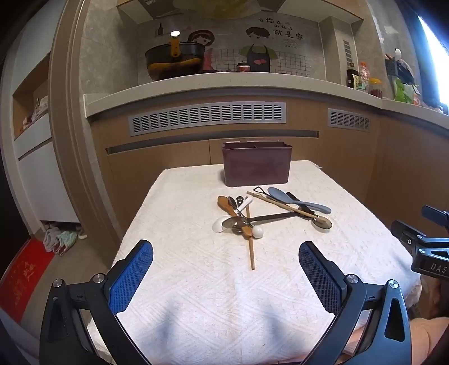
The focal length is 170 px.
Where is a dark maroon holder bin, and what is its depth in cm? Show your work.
Position in the image: (256, 162)
Edges: (223, 164), (290, 162)
Span in pixels = sqrt((290 - 223)**2 + (164 - 162)**2) = 67 px
Physical span ~ 17.8 cm
Distance from the camera = focal length * physical span / span in pixels = 170 * 17.8 / 67 = 45.2 cm
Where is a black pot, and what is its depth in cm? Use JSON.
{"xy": [169, 66], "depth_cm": 59.3}
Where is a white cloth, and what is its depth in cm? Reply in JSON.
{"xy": [200, 306], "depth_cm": 17.7}
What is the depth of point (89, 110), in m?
0.478
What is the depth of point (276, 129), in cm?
59.0
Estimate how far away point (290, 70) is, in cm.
93.3
